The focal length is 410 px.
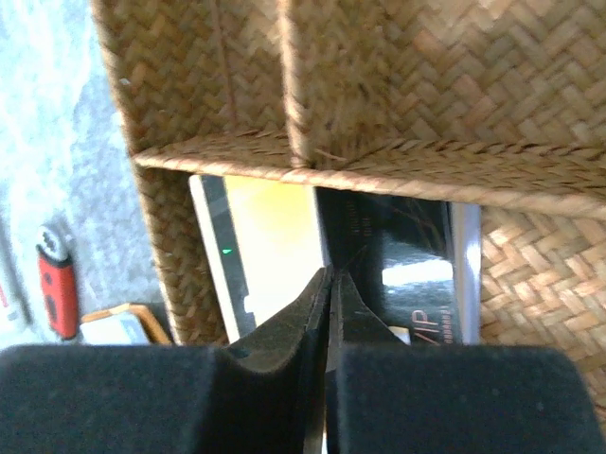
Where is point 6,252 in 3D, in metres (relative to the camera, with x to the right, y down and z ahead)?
(-0.313, 0.027, 0.470)

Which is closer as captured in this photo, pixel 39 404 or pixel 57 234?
pixel 39 404

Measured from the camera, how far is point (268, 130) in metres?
0.198

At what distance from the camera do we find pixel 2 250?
18.24 inches

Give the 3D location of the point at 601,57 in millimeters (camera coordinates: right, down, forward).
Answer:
(89, -51, 112)

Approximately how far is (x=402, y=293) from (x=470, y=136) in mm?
67

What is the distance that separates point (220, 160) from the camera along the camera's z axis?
144mm

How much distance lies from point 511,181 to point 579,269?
2.66 inches

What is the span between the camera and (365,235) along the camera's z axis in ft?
0.540

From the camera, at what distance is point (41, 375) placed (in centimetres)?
3.4

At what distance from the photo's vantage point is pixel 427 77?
14.5 cm

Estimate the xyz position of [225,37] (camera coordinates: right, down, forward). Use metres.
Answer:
(-0.035, -0.087, 0.192)

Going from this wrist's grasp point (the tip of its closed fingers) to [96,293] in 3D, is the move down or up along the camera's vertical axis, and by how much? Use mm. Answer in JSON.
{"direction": "down", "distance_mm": 41}

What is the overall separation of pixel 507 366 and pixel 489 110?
0.127 meters

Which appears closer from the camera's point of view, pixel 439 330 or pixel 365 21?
pixel 365 21

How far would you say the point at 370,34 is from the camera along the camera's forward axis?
140 millimetres

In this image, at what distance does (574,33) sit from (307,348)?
4.71 inches

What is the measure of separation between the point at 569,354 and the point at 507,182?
9.6 centimetres

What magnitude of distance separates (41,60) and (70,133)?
0.050 meters

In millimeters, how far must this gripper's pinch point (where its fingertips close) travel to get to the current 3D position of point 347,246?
25

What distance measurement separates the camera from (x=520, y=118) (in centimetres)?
13.1

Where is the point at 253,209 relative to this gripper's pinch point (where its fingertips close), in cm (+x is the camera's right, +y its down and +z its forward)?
(-3.0, -2.5, 1.6)

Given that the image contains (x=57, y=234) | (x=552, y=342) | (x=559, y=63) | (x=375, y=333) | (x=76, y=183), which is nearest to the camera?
(x=375, y=333)

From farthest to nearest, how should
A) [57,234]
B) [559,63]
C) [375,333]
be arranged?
1. [57,234]
2. [559,63]
3. [375,333]

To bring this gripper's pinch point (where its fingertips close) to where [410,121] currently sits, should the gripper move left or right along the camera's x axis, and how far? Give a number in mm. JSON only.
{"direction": "right", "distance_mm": 30}

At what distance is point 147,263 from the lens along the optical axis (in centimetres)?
31.1
